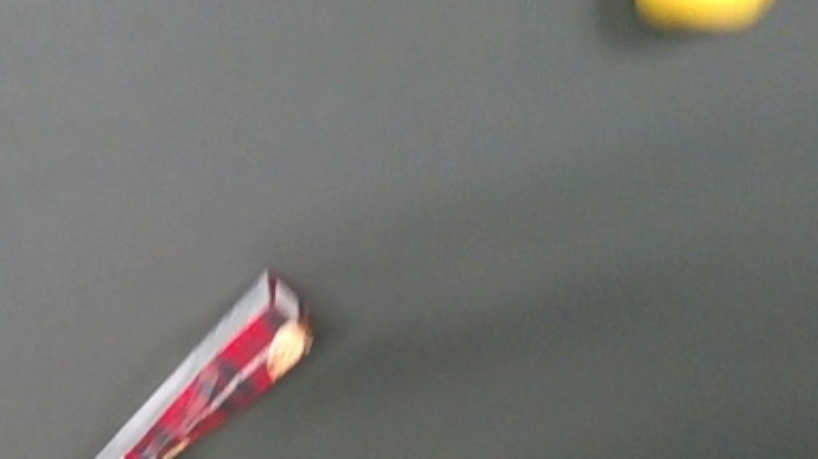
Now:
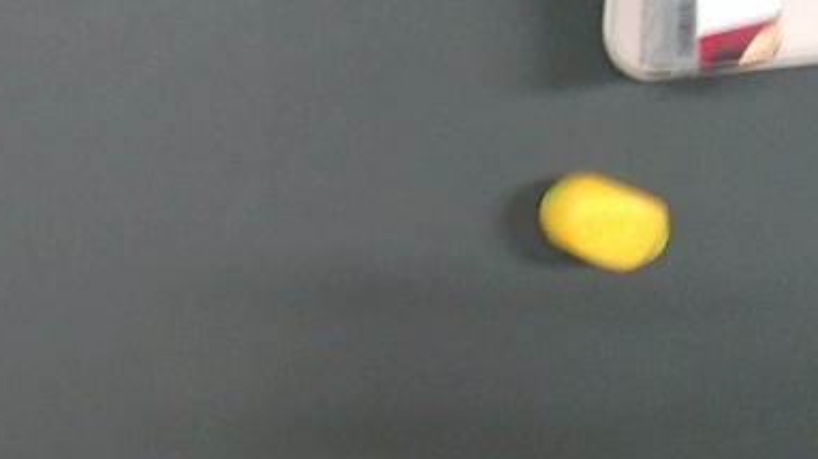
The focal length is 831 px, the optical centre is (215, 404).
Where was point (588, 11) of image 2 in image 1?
out of view
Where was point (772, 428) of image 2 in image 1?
out of view
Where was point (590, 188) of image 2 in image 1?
out of view
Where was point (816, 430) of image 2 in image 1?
out of view
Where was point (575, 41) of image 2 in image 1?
out of view
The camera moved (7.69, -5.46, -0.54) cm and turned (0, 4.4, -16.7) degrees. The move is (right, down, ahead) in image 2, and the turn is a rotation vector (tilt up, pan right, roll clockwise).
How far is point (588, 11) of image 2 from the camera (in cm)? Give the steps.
In image 1: out of view, so can't triangulate
Estimated depth ≈ 52.6 cm
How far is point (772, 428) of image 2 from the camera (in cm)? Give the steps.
In image 1: out of view, so can't triangulate
Estimated depth ≈ 61.6 cm
